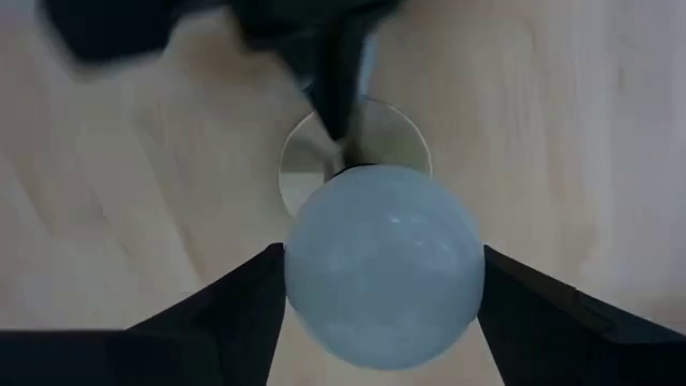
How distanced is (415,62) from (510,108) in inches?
2.77

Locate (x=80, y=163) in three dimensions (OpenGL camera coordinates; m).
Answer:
(-0.170, 0.020, -0.222)

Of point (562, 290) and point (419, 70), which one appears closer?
point (562, 290)

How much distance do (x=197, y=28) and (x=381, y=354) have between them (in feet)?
0.670

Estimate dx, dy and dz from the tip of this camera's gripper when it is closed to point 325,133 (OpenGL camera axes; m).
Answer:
(-0.023, 0.058, -0.115)

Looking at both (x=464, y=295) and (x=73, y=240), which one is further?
(x=73, y=240)

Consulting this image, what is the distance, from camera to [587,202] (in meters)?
0.248

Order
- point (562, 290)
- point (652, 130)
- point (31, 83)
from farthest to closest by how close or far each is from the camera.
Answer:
1. point (652, 130)
2. point (31, 83)
3. point (562, 290)

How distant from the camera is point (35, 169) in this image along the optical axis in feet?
0.727

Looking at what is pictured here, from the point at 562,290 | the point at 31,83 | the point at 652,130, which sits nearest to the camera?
the point at 562,290

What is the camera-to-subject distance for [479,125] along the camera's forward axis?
229 mm

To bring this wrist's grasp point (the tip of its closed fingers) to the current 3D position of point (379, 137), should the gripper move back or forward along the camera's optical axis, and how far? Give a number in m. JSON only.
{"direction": "forward", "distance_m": 0.118}

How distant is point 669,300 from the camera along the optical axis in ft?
0.917

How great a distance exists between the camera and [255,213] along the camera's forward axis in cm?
23.8

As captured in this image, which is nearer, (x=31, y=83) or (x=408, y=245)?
(x=408, y=245)

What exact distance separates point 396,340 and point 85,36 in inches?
5.50

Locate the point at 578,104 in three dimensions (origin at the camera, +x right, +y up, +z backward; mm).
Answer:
(154, 60, -228)

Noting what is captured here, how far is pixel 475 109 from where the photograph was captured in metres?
0.226

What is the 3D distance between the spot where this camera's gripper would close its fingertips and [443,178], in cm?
14.3

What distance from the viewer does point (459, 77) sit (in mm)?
219

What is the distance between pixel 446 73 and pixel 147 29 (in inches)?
6.51

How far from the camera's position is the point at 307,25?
0.502 feet

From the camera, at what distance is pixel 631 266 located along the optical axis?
0.267 m

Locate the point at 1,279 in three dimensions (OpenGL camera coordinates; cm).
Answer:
(-24.0, -5.9, -24.1)

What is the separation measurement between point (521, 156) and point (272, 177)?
0.553 feet

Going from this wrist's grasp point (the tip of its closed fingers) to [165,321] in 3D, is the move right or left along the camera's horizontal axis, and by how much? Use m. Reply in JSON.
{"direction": "left", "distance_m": 0.042}
